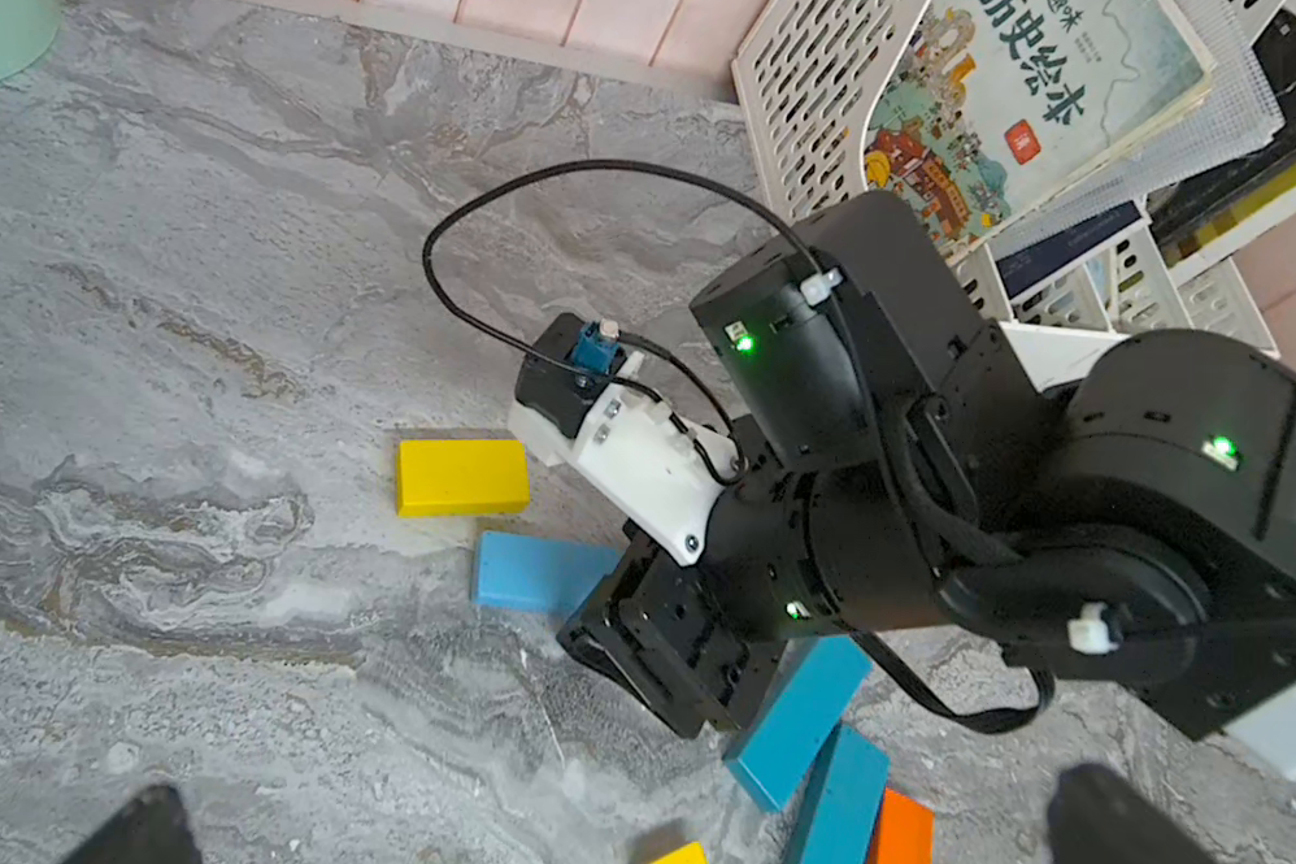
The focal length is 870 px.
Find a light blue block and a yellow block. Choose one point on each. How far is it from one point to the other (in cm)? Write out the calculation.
Light blue block: pixel (530, 573), depth ≈ 39.3 cm
Yellow block: pixel (452, 476), depth ≈ 40.2 cm
Difference across the image ≈ 5.4 cm
Depth difference = 40.2 - 39.3 = 0.9 cm
Total distance = sqrt(difference across the image^2 + depth difference^2) = sqrt(5.4^2 + 0.9^2) = 5.5 cm
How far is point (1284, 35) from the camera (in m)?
0.531
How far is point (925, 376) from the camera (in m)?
0.226
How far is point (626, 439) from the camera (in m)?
0.320
